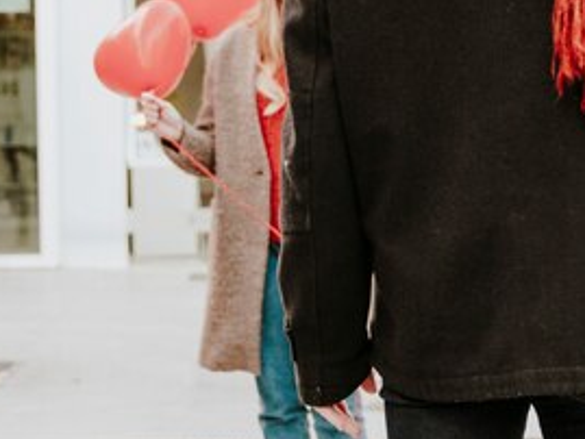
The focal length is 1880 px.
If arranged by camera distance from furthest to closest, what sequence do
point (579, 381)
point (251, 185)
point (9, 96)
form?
1. point (9, 96)
2. point (251, 185)
3. point (579, 381)

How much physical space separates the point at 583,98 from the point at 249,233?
2.73 meters

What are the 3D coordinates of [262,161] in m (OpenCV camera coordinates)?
(-0.08, -0.15, 4.97)

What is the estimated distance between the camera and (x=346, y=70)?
246 centimetres

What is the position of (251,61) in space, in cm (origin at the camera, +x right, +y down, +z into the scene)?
(-11, -42, 504)

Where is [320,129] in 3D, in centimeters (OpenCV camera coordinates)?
(4, -12, 248)

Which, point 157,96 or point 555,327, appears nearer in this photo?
point 555,327

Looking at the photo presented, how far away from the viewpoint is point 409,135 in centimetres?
243

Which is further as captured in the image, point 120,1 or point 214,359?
point 120,1

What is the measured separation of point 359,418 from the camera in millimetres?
5115

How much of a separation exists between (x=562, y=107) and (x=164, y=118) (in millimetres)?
2543

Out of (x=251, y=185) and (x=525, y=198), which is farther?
(x=251, y=185)

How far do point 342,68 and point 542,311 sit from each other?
1.35ft

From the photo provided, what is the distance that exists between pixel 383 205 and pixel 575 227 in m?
0.26

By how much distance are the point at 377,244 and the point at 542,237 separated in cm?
24

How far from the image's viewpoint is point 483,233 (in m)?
2.39

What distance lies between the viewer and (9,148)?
1509cm

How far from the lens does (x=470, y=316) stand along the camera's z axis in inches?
94.3

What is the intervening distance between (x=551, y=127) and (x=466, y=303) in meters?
0.25

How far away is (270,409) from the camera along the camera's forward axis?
5.11m

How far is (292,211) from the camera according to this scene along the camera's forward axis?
8.33 ft

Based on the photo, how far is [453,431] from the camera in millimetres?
2438

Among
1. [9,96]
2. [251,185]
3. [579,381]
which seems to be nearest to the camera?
[579,381]
